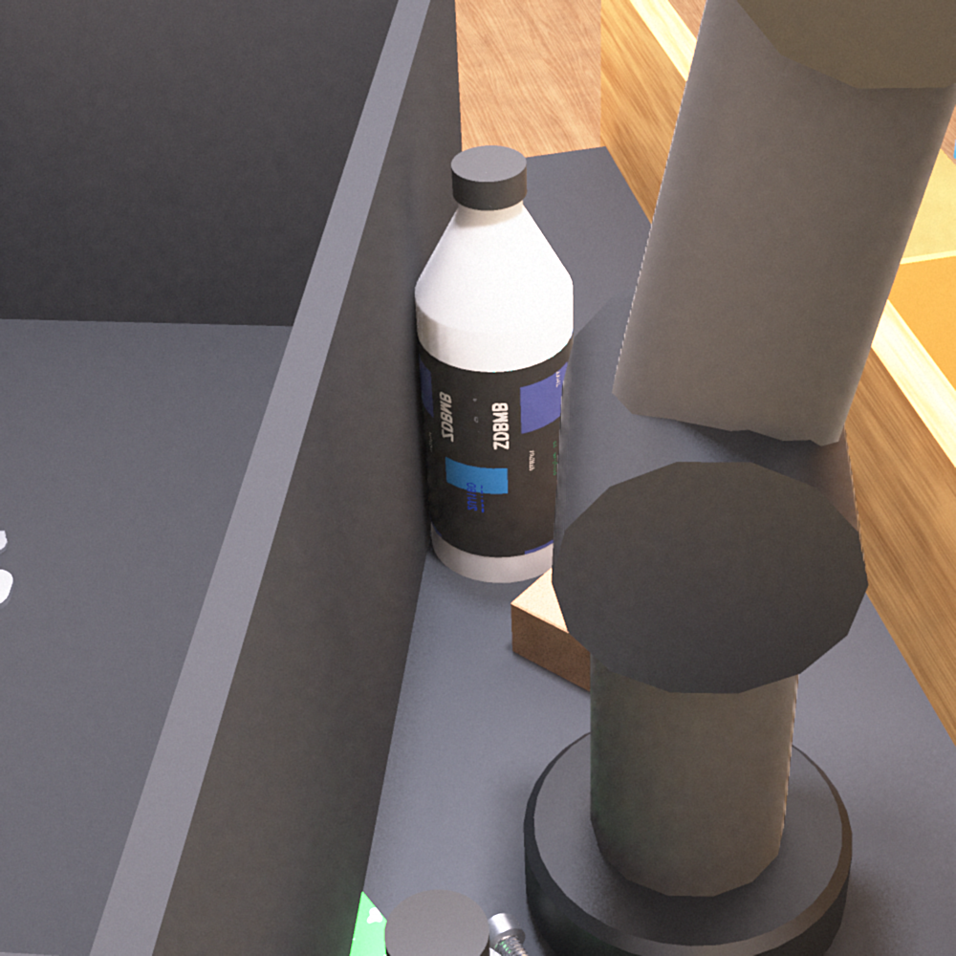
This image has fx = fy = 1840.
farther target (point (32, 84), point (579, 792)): point (32, 84)
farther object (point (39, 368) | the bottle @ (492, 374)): point (39, 368)
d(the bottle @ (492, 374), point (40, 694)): 9 inches
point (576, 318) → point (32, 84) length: 12 inches
